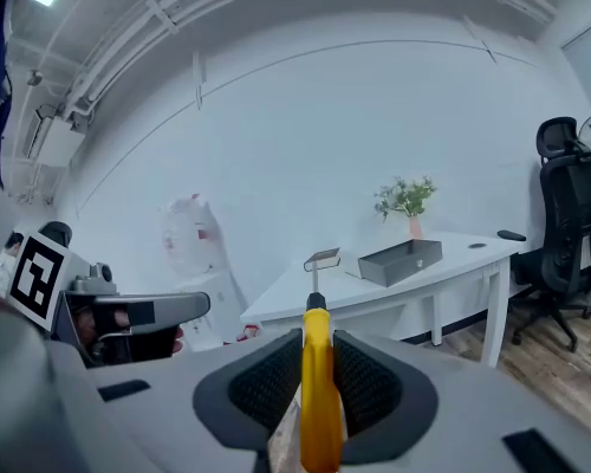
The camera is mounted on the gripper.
<question>What is the depth value of the box at (415, 260) (centimeters)? A rough figure will do.</question>
<answer>42 centimeters</answer>
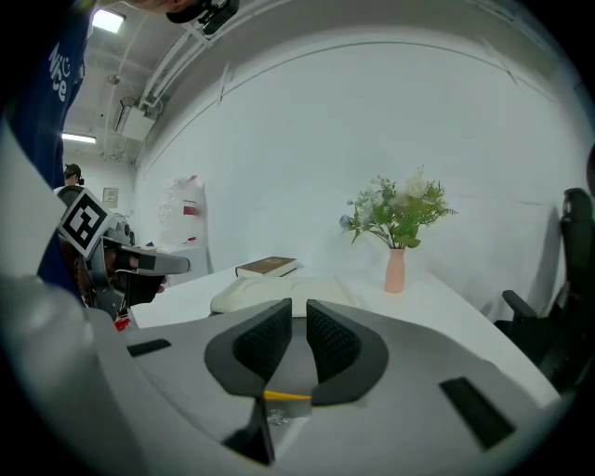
<question>What is the depth value of pixel (238, 183) (centimeters)? A rough figure will do.</question>
<answer>80 centimeters</answer>
